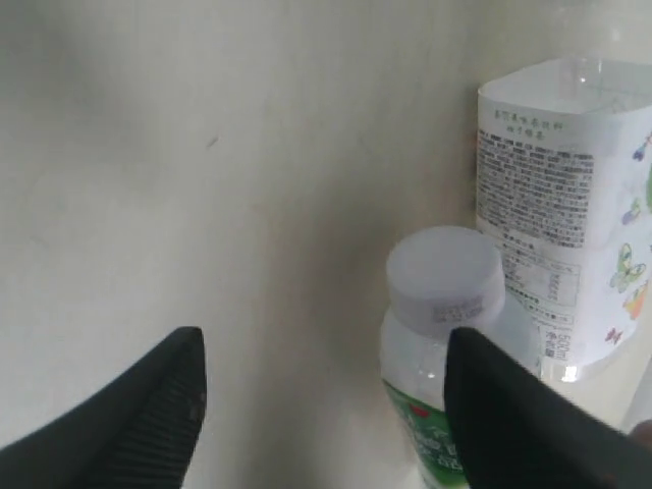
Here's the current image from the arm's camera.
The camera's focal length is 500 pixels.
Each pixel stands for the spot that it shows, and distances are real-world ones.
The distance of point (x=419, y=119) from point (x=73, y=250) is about 13.9 cm.
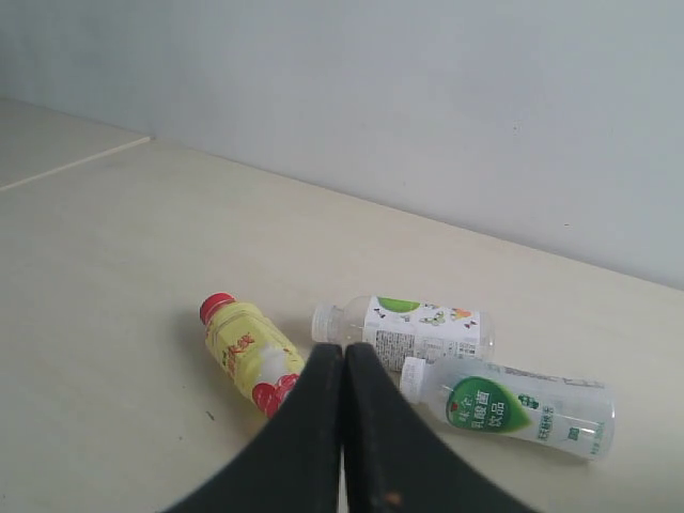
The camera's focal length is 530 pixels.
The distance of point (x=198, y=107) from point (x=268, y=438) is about 103.2 cm.
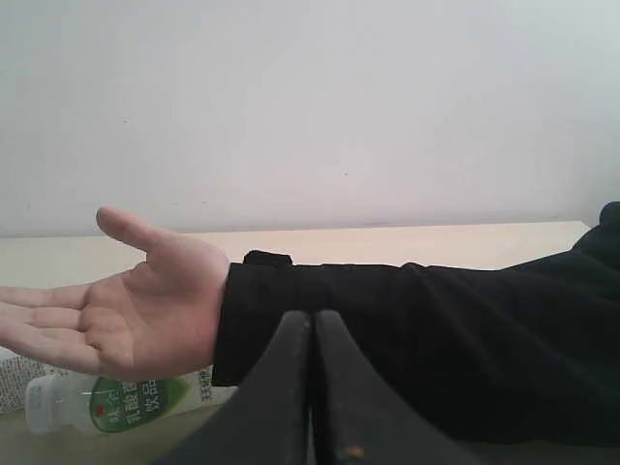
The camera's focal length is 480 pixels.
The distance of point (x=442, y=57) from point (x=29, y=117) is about 54.9 cm.
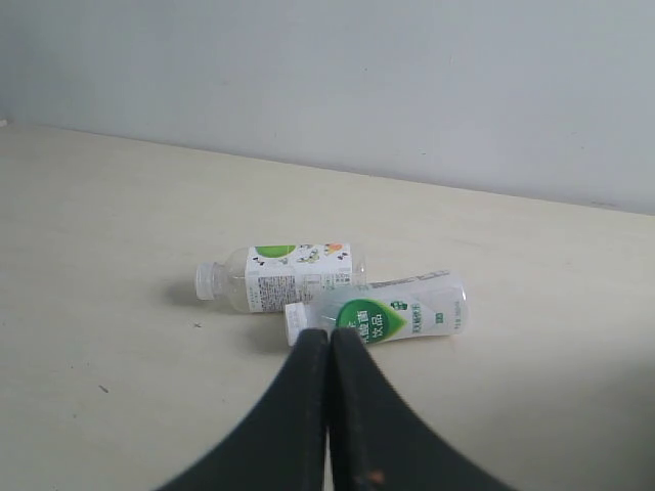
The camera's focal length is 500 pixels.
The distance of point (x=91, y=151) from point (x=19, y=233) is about 25.7 cm.
